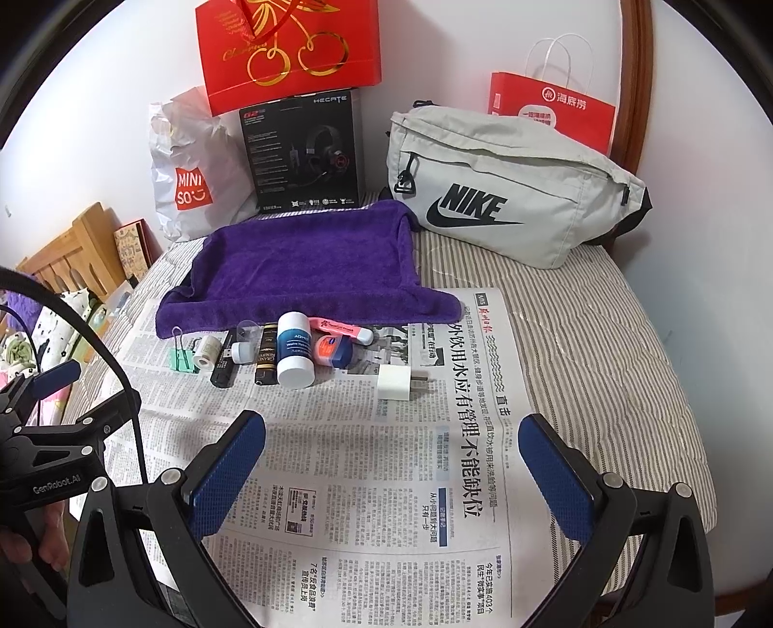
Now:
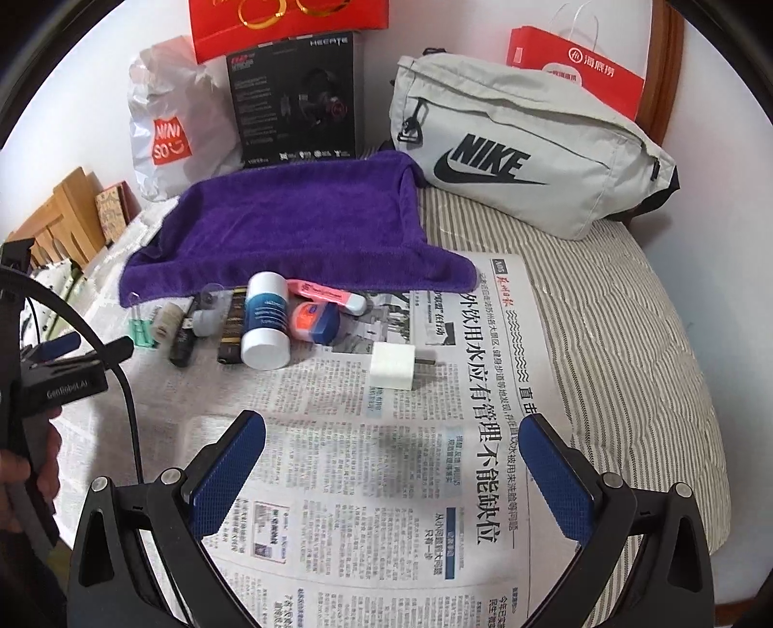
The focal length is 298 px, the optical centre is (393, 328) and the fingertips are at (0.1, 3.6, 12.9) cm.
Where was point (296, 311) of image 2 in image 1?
[318, 342]
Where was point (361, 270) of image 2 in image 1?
[367, 309]
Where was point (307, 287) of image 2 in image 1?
[325, 323]
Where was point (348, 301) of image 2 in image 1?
[358, 334]
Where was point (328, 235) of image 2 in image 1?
[338, 279]
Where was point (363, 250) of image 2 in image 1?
[368, 293]
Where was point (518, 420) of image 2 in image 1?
[494, 420]
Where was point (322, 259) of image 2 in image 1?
[336, 301]
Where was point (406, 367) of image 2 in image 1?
[405, 383]
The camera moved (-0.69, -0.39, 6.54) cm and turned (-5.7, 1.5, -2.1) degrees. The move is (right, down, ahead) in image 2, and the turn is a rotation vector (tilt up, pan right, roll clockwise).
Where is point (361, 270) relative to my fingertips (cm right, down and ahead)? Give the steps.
Match in image 1: (367, 309)
Lens distortion: small
Without the rotation = (367, 309) rotated by (5.7, -1.5, 2.1) degrees = (360, 278)
Disparity in y = 278 - 270 = 8 px, too small to triangulate
Depth ≈ 24.9 cm
Right of the camera = (x - centre x) × depth / focal length = (361 - 393) × 24.9 / 298 = -2.7 cm
Down from the camera = (y - centre y) × depth / focal length = (270 - 328) × 24.9 / 298 = -4.8 cm
Offset = (right, down, depth) - fingertips = (-2.7, -4.8, 24.9) - (0.1, 3.6, 12.9) = (-2.8, -8.4, 12.0) cm
If I closed now, would that point be between the fingertips? no
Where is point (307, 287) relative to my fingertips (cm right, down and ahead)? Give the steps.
Match in image 1: (325, 323)
Lens distortion: too large to triangulate
Depth ≈ 25.1 cm
Right of the camera ≈ -7.5 cm
Down from the camera ≈ -3.6 cm
Offset = (right, down, depth) - fingertips = (-7.5, -3.6, 25.1) - (0.1, 3.6, 12.9) = (-7.6, -7.2, 12.2) cm
If I closed now, would that point be between the fingertips? no
